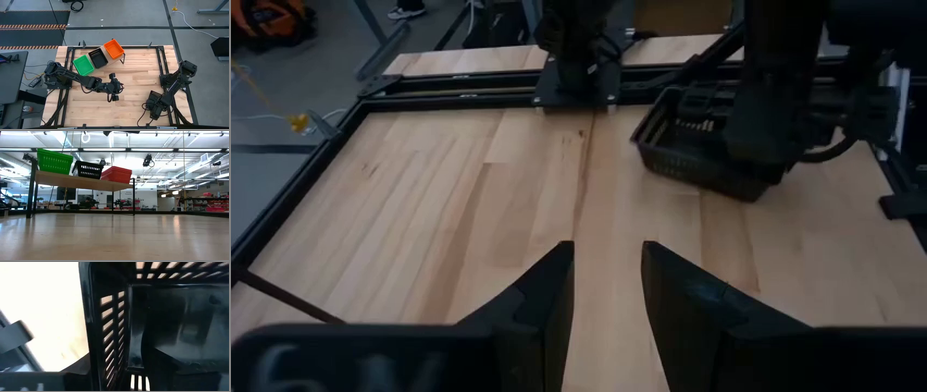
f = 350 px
Given the black basket seen at column 709, row 141 and the surface at column 469, row 147, the farther one from the lens is the surface at column 469, row 147.
The estimated depth of the surface at column 438, row 178 from the camera is 47 cm.
A string stretched from the surface at column 469, row 147 to the black basket seen at column 709, row 141 would measure 32 cm.
